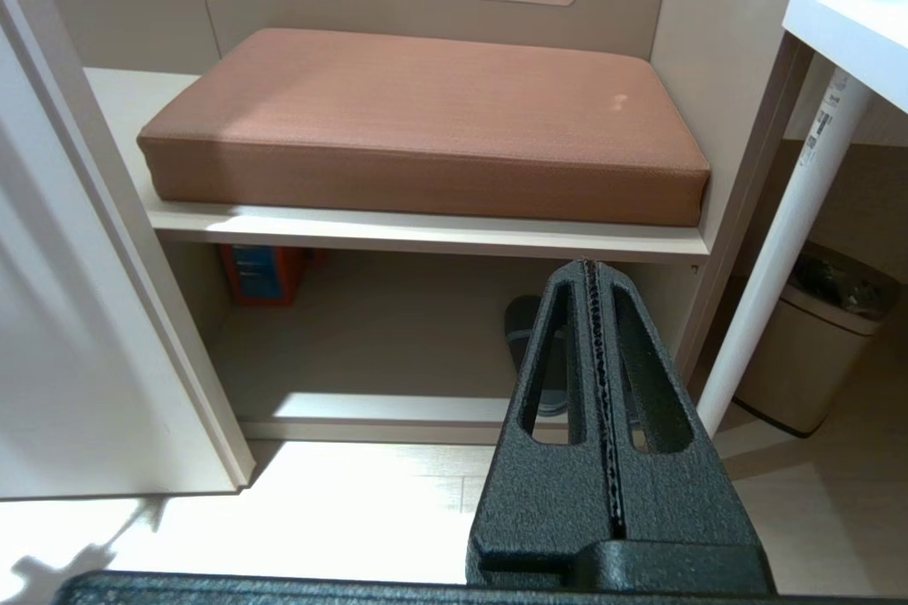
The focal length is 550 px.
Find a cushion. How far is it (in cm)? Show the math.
Pixel: (345, 120)
Edge pixels: (161, 111), (691, 137)
Span in pixels = sqrt((691 - 161)**2 + (137 - 111)**2) = 531 px
True span ~ 64.7 cm
Depth = focal length * true span / span in pixels = 550 * 64.7 / 531 = 67.0 cm
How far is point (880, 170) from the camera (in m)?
1.20
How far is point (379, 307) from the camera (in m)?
1.06
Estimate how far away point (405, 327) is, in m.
1.03
